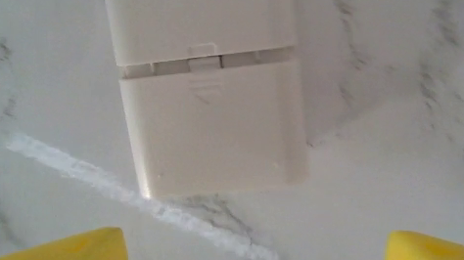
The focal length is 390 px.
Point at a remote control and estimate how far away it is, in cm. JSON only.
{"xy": [197, 28], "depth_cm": 11.0}
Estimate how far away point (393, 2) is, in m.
0.125
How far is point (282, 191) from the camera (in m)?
0.138
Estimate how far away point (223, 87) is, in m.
0.115
